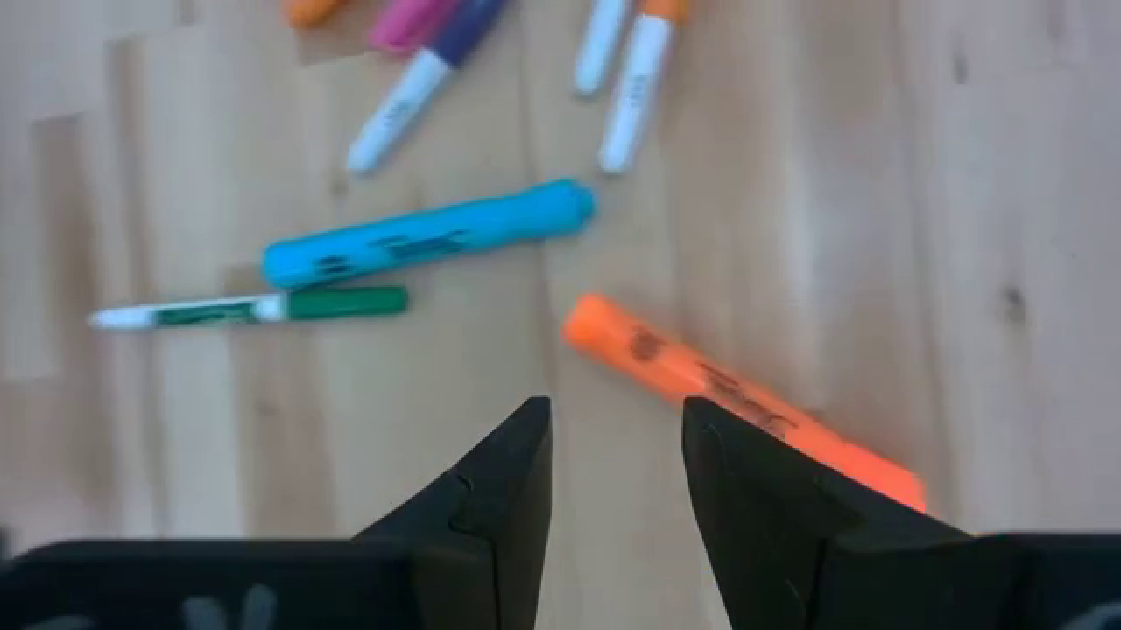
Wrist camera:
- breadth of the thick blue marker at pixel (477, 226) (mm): 16
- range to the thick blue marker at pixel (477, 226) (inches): 7
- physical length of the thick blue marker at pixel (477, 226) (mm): 121
